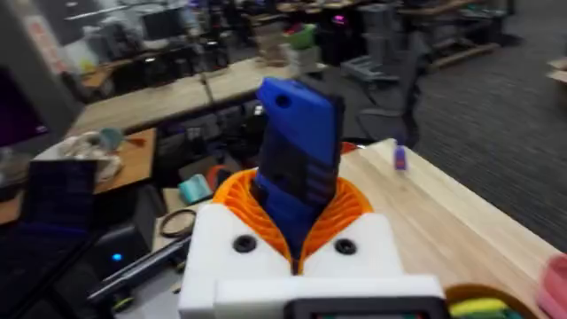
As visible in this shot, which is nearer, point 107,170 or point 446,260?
point 446,260

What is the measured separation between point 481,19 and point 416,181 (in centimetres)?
464.8

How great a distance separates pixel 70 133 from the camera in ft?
6.56

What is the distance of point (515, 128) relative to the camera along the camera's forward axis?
2684 mm

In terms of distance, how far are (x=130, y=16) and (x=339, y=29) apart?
9.013ft

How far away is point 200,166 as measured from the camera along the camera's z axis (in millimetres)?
1213

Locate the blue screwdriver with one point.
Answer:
(297, 164)

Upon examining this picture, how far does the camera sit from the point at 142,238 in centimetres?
137.2

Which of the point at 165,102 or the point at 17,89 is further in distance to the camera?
the point at 165,102

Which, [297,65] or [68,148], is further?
[297,65]

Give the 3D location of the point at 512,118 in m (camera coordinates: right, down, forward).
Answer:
(1.960, -0.319, 2.818)

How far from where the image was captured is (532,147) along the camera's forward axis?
95.01 inches

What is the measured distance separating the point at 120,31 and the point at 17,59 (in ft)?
4.72

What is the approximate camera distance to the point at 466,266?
603mm

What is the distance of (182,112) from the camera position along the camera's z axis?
6.576 feet

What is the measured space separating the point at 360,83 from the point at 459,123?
4.034 feet

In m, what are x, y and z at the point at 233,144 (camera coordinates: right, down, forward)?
(-0.467, -0.086, 2.802)

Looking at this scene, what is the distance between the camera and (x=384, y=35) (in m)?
3.50
